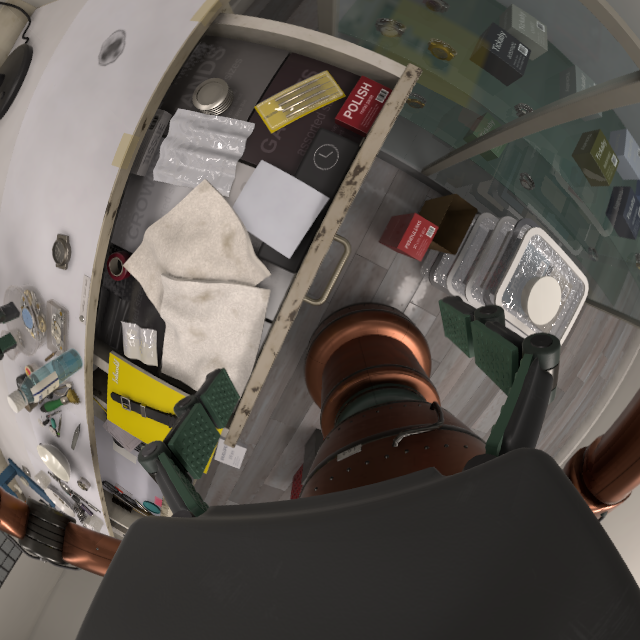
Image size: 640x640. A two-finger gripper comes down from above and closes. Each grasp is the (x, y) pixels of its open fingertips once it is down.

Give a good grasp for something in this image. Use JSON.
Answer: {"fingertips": [[49, 246], [78, 256]]}

